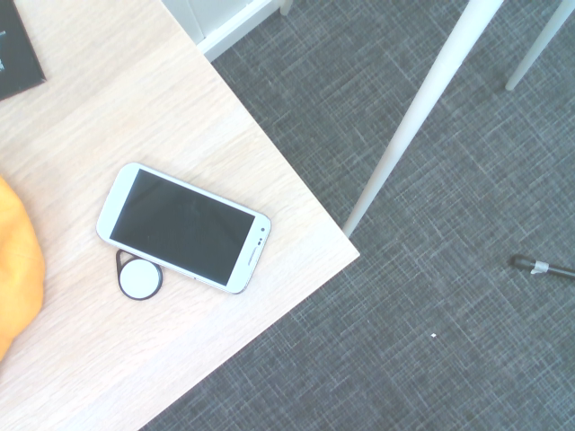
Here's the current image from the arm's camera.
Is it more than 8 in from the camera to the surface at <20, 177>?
yes
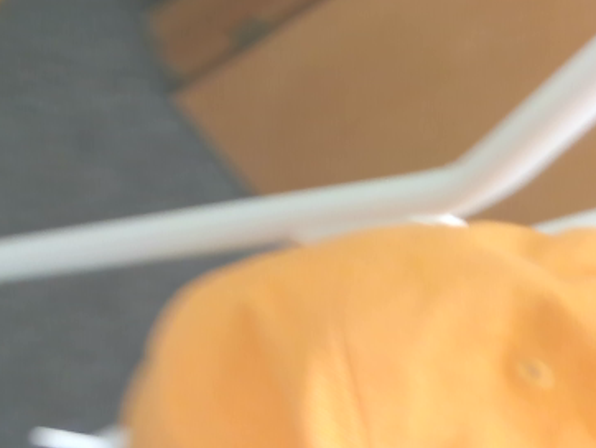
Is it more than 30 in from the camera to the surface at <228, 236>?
no
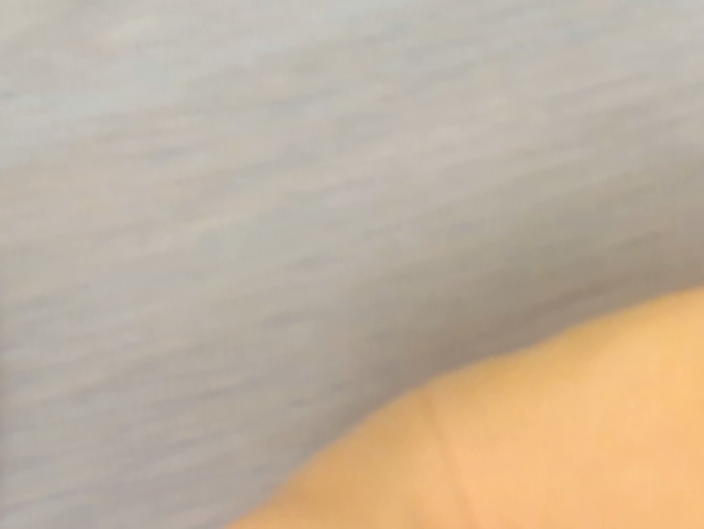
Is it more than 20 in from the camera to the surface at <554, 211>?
no
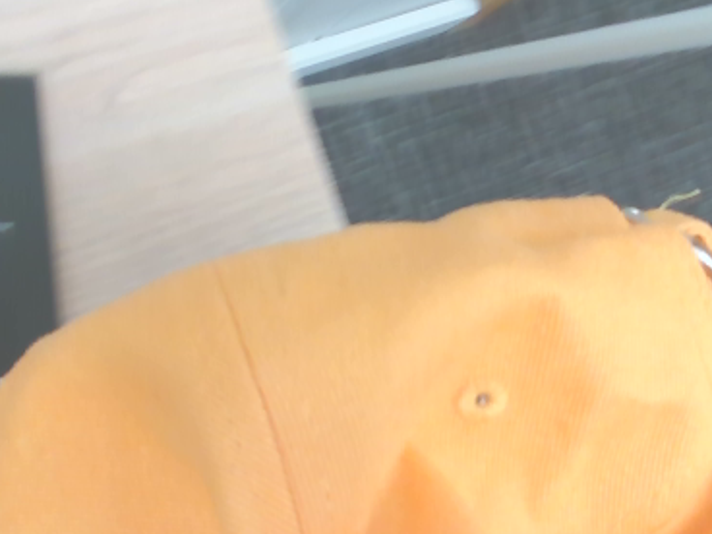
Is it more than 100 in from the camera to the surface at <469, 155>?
no
